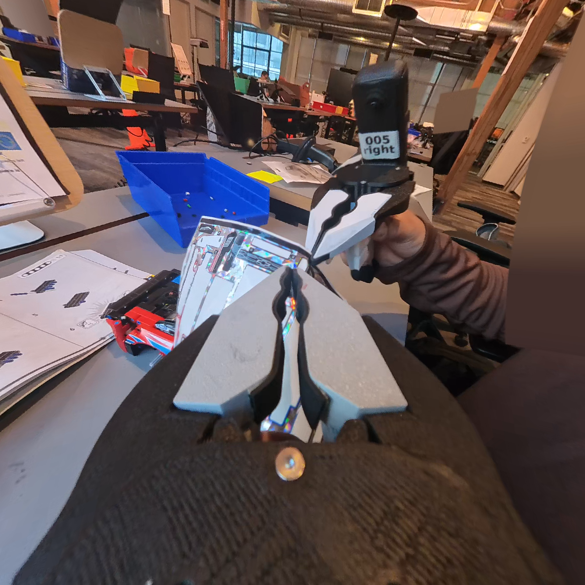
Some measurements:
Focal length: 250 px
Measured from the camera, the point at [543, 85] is four hundred fifty-two centimetres away.
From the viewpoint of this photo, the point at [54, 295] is thirty-three centimetres away.
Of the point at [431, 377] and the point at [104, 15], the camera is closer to the point at [431, 377].
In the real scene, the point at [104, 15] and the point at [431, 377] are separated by two hundred twenty centimetres, point to point.
